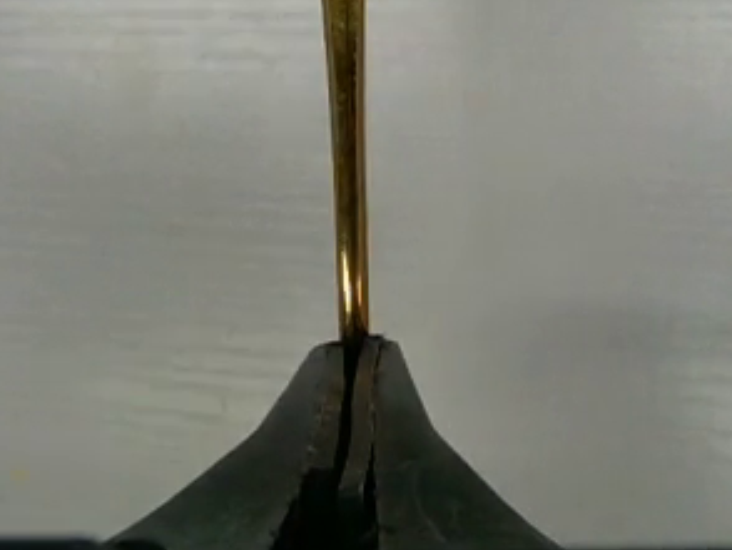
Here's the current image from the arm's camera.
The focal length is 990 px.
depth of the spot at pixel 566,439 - 234 mm
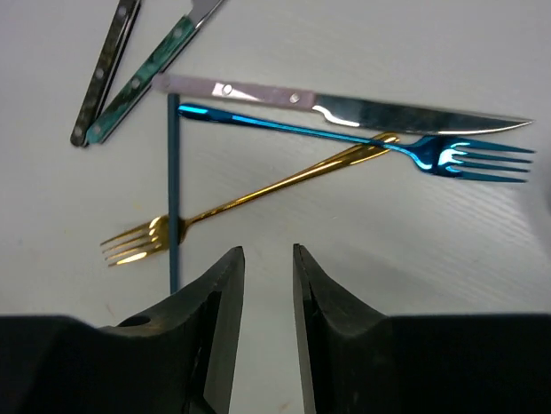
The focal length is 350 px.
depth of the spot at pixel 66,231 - 279 mm
